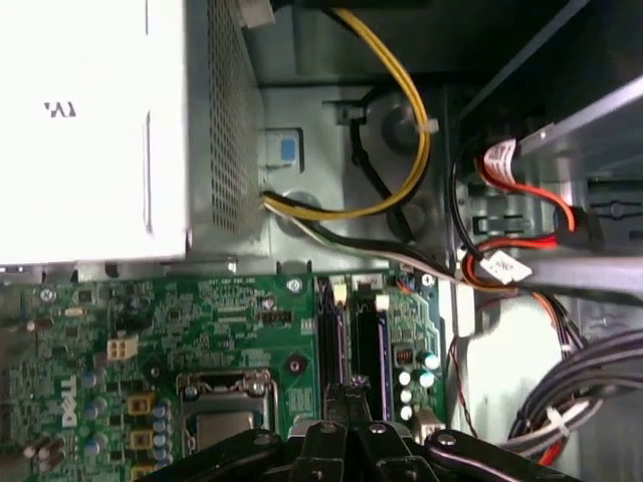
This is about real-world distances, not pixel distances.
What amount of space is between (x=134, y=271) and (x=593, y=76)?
223 millimetres

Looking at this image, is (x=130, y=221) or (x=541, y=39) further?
(x=541, y=39)

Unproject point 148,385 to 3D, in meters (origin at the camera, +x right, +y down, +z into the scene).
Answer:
(-0.092, 0.074, 0.212)

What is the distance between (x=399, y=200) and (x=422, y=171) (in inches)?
0.64

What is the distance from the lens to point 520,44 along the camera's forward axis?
181 mm

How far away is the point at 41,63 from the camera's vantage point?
0.075 m

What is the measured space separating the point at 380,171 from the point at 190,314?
133mm

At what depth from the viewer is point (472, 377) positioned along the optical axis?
0.758 feet

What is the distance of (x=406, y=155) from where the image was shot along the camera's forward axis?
9.10 inches

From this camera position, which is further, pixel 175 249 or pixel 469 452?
pixel 469 452

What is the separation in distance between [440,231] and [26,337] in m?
0.234

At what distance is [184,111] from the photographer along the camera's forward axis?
0.250 feet

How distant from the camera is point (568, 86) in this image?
13.2cm

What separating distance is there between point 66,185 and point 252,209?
9.4 centimetres

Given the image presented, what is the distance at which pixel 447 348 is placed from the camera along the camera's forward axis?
0.741ft

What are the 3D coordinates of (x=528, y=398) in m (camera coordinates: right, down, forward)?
(0.094, 0.068, 0.177)

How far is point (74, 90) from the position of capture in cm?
7.5

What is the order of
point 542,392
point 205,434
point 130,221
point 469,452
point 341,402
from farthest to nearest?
point 205,434
point 542,392
point 341,402
point 469,452
point 130,221

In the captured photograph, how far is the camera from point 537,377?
235mm

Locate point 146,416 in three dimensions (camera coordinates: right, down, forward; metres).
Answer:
(-0.092, 0.090, 0.209)

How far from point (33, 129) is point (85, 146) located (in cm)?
1.0

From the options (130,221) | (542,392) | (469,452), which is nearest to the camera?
(130,221)

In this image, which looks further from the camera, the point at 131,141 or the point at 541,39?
the point at 541,39
